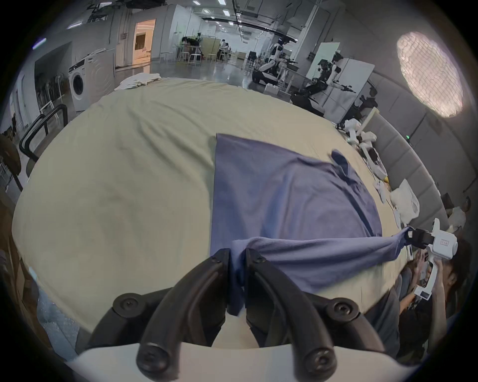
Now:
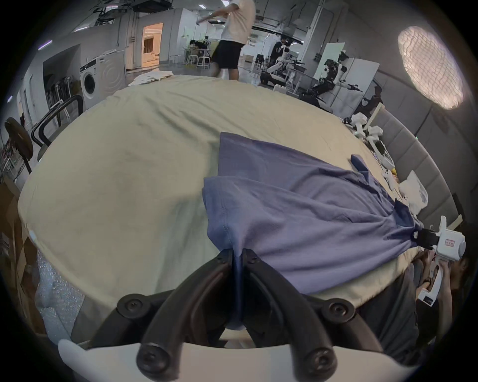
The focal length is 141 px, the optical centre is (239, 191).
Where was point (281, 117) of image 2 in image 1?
[273, 129]
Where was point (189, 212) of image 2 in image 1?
[177, 260]
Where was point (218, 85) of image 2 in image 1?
[207, 90]
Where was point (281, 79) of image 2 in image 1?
[273, 78]
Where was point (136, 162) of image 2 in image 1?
[119, 199]
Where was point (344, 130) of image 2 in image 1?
[337, 137]
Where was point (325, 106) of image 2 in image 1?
[317, 106]
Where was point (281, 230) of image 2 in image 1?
hidden
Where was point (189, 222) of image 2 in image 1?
[178, 270]
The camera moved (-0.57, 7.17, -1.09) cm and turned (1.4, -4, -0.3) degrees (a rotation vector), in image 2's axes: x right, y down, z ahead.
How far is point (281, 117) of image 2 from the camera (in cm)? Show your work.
Same point in image 1: (273, 129)
Lens distortion: too large to triangulate
Estimated depth ≈ 47.1 cm
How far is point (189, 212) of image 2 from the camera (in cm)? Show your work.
Same point in image 1: (177, 260)
Lens distortion: too large to triangulate
Estimated depth ≈ 18.5 cm
